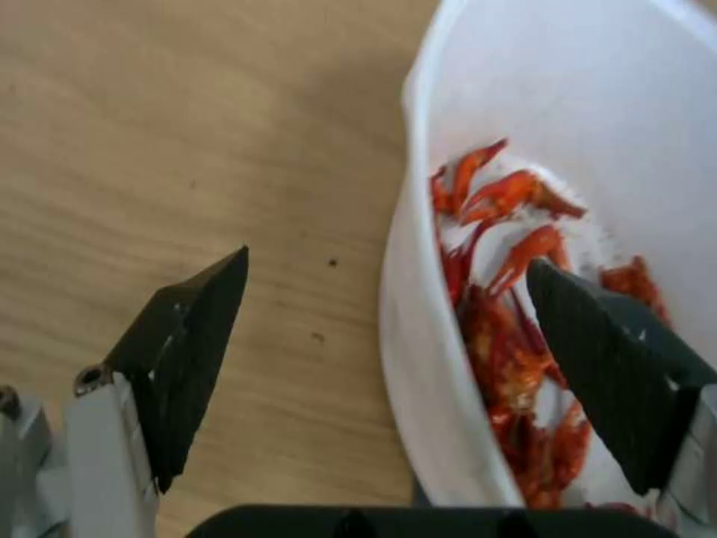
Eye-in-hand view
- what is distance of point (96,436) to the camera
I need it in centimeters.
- around 6.2 centimeters
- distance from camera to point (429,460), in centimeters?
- around 14.1 centimeters
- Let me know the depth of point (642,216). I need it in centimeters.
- around 21.1 centimeters
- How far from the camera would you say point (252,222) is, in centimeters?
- around 17.9 centimeters
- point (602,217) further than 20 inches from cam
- no
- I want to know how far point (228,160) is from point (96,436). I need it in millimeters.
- around 141 millimeters
